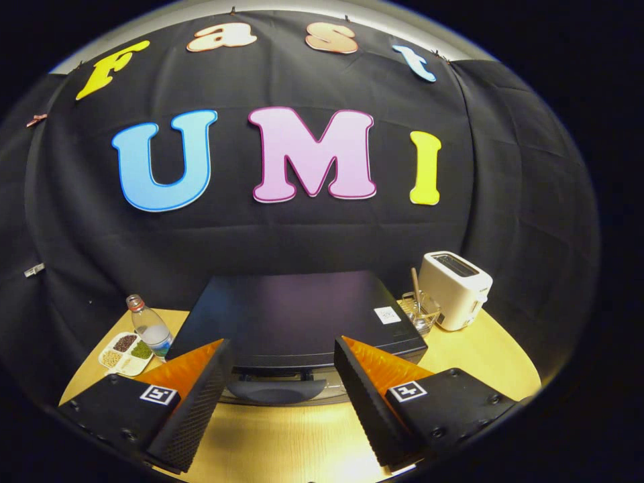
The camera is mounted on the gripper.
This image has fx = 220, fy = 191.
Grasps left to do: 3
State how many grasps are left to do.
3 grasps

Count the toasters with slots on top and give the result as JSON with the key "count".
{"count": 1}

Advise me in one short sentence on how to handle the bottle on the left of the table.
Grip it gently around the body and keep it upright so it doesn't tip or spill.

Tell me the distance between the camera and the spot at pixel (141,266). Answer in centimeters.
Approximately 51.2 centimetres

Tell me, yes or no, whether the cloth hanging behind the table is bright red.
No, it's black.

Depth-wise, how much farther is the spot at pixel (321,162) than the small divided dish near (125,352) in centimeters?
Approximately 29.5 centimetres

